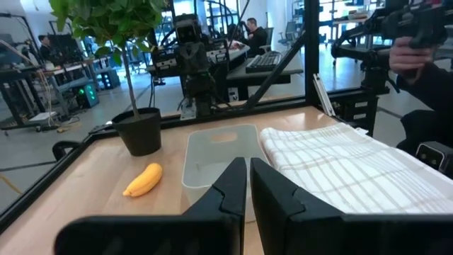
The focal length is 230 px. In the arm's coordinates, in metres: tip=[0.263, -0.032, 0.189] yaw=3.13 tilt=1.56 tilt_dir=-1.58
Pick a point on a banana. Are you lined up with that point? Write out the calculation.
Banana: pixel (144, 180)
Going straight down, the gripper lands: below the image
Gap right in the image ≈ -0.194 m
Gap up in the image ≈ 0.277 m
Image right, in the arm's axes = (cos(yaw), sin(yaw)) = (cos(3.13), sin(3.13)) = (-1.000, 0.012)
Image up, in the arm's axes = (-sin(yaw), cos(yaw)) = (-0.012, -1.000)
Move = gap right × image right + gap up × image up = -0.194 × (-1.000, 0.012) + 0.277 × (-0.012, -1.000) = (0.191, -0.279) m
New position = tip + move = (0.263, -0.032) + (0.191, -0.279) = (0.454, -0.311) m
Length of the move = √(0.191² + (-0.279)²) = 0.338 m
Lined up (within 0.02 m)? 0.338 ≥ 0.02, so no
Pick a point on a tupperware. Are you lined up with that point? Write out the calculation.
Tupperware: pixel (211, 153)
Going straight down, the gripper lands: below the image
Gap right in the image ≈ -0.068 m
Gap up in the image ≈ 0.342 m
Image right, in the arm's axes = (cos(yaw), sin(yaw)) = (cos(3.13), sin(3.13)) = (-1.000, 0.012)
Image up, in the arm's axes = (-sin(yaw), cos(yaw)) = (-0.012, -1.000)
Move = gap right × image right + gap up × image up = -0.068 × (-1.000, 0.012) + 0.342 × (-0.012, -1.000) = (0.064, -0.343) m
New position = tip + move = (0.263, -0.032) + (0.064, -0.343) = (0.327, -0.375) m
Length of the move = √(0.064² + (-0.343)²) = 0.349 m
Lined up (within 0.02 m)? 0.349 ≥ 0.02, so no
